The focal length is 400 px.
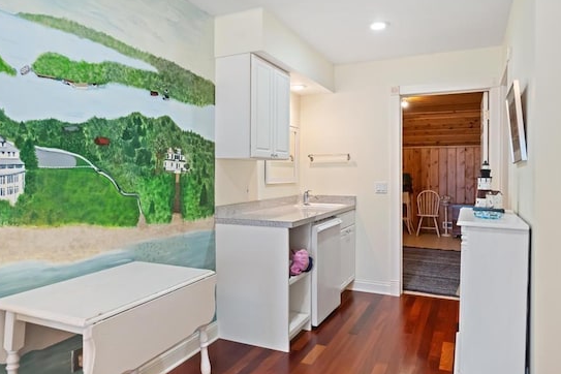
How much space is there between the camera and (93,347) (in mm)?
1403

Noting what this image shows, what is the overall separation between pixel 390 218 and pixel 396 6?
204 cm

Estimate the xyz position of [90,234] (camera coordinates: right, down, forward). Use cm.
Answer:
(-96, 24, 204)

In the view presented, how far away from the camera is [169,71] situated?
2.52 metres

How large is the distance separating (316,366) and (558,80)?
6.69ft

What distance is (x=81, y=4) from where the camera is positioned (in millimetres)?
1949

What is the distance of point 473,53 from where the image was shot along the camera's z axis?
144 inches

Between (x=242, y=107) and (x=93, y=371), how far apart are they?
191 centimetres

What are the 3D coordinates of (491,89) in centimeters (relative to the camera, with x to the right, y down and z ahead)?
(192, -89, 359)

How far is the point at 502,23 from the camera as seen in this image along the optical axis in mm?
2994

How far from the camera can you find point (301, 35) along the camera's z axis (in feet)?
10.8

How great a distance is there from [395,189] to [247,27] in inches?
84.6

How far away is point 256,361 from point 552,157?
2029 mm

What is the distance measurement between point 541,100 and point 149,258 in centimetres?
219

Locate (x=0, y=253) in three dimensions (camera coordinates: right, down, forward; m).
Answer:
(-1.15, 0.27, 1.66)

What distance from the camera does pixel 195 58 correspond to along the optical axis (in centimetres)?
275

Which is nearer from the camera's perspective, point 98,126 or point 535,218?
point 535,218

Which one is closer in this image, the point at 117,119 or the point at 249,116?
the point at 117,119

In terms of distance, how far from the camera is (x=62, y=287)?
5.83ft

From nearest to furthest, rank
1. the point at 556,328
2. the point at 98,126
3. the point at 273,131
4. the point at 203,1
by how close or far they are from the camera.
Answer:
the point at 556,328
the point at 98,126
the point at 203,1
the point at 273,131

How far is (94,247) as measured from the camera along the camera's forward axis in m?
2.06

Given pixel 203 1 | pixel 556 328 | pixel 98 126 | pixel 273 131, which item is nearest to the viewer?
pixel 556 328

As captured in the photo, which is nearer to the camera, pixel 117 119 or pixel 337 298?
pixel 117 119
